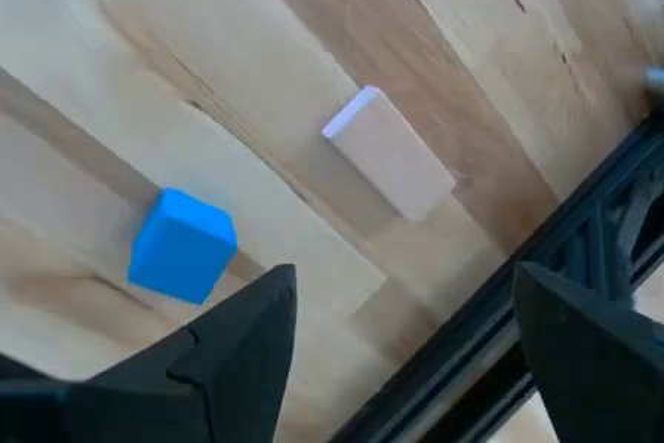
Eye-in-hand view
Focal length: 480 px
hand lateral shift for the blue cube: 3.0 inches left
